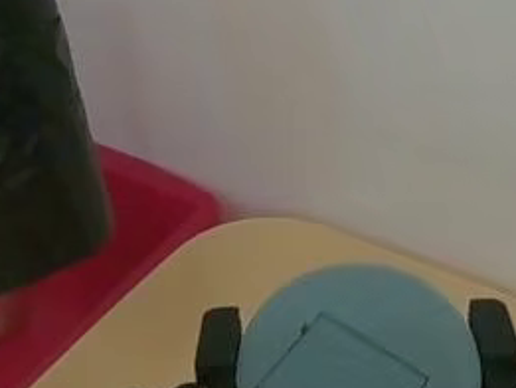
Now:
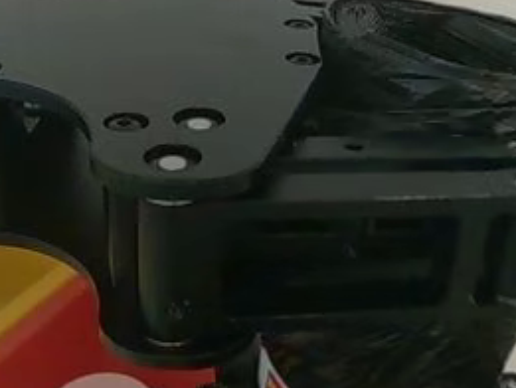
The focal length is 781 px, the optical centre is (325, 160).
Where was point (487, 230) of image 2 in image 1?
on the gripper
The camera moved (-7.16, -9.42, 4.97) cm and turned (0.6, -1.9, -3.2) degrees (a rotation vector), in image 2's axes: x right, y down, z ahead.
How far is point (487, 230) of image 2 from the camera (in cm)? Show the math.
Same point in image 1: it moves with the camera, so can't triangulate
Depth ~ 10.1 cm
